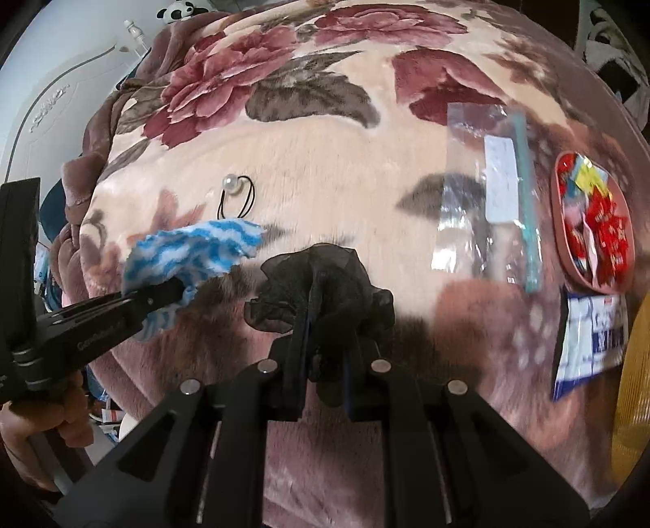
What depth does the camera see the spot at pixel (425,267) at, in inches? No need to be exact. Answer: Maybe 7 inches.
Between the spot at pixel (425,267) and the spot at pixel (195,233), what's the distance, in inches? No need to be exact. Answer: Around 6 inches, point to point.
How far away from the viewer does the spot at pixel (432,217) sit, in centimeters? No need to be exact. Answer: Around 19 centimeters.
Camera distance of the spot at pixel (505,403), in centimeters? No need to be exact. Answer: It's about 12 centimeters away.
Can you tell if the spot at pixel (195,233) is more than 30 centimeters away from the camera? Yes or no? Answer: no
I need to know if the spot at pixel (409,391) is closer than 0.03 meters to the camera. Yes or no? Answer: no
